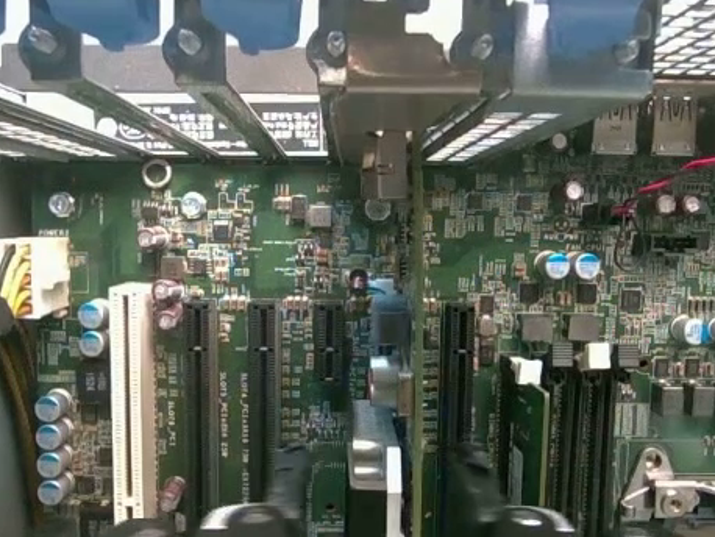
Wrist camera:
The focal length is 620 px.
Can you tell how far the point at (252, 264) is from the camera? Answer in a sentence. Seen from the camera, the point at (252, 264) lies at a depth of 19.7 centimeters.
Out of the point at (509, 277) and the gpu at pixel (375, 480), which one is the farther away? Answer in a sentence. Of the point at (509, 277) and the gpu at pixel (375, 480), the more remote from the camera is the point at (509, 277).
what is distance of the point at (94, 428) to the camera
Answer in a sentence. Looking through the camera, the point at (94, 428) is about 19.8 centimeters away.
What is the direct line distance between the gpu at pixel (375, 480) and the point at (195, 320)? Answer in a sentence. The distance of the gpu at pixel (375, 480) from the point at (195, 320) is about 8.5 centimeters.
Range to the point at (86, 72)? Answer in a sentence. The estimated depth of the point at (86, 72) from the camera is 8.8 centimeters.
